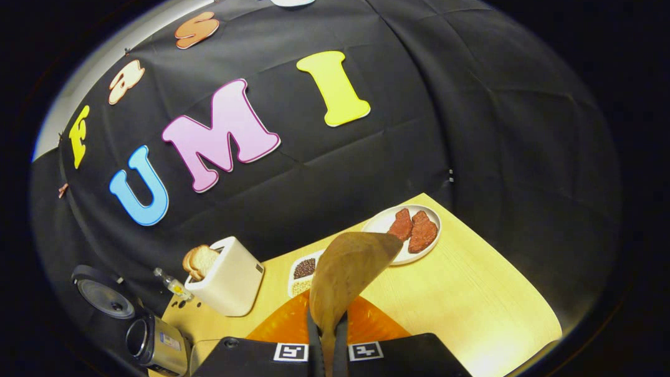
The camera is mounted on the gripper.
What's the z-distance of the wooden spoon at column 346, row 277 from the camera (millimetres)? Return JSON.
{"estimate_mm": 91}
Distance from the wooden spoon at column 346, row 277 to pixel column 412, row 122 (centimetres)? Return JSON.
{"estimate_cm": 74.8}
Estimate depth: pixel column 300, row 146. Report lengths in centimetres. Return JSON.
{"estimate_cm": 63.3}
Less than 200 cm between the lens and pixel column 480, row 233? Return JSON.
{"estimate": true}
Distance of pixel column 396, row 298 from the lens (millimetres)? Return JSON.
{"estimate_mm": 304}
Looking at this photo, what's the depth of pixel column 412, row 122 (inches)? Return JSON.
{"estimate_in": 27.2}
